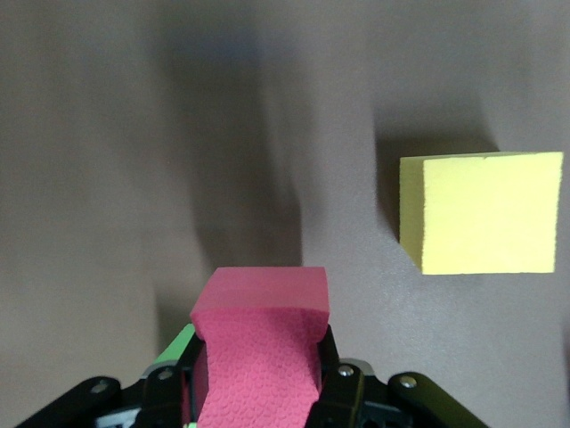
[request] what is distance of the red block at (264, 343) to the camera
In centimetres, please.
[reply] 14.1 centimetres from the camera.
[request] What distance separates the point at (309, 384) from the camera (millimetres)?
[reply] I'd say 142 millimetres.
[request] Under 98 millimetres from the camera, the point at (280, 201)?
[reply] no
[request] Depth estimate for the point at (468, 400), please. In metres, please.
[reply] I'd say 0.251 metres.
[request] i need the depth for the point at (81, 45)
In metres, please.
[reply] The camera is 0.235 metres from the point at (81, 45).
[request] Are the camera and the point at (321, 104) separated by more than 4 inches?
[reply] yes
